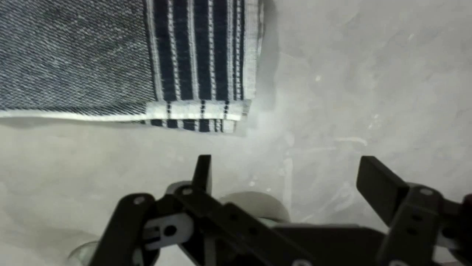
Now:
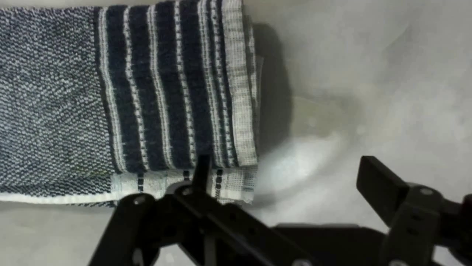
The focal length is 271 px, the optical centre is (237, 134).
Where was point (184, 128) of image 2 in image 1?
[208, 72]
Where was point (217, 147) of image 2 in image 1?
[230, 86]
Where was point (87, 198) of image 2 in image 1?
[127, 117]
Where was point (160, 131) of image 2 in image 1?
[191, 73]
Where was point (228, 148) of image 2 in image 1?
[238, 87]
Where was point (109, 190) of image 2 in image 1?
[144, 112]
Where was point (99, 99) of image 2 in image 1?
[145, 46]
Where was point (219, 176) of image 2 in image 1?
[226, 105]
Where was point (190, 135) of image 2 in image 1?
[212, 77]
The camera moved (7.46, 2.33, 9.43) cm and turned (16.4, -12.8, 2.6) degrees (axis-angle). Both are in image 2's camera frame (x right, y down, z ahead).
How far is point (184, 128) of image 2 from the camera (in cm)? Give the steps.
Match in image 1: (208, 72)
Lens distortion: small
With the camera's turn undone = (208, 72) rotated by (-16.4, 12.8, -2.6) degrees = (268, 151)
Parallax in x = 268 - 184 = 84 px
Pixels from centre = 268 - 237 = 31 px
Depth = (focal length × move right - pixels from centre × move ahead) / parallax = (271 × 7.46 - 31 × 9.43) / 84 = (2021.66 - 292.33) / 84 = 1729.33 / 84 = 20.6 cm
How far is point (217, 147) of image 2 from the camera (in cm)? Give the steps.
Match in image 1: (230, 86)
Lens distortion: small
With the camera's turn undone = (230, 86) rotated by (-16.4, 12.8, -2.6) degrees = (291, 163)
Parallax in x = 291 - 217 = 74 px
Pixels from centre = 291 - 237 = 54 px
Depth = (focal length × move right - pixels from centre × move ahead) / parallax = (271 × 7.46 - 54 × 9.43) / 74 = (2021.66 - 509.22) / 74 = 1512.44 / 74 = 20.4 cm
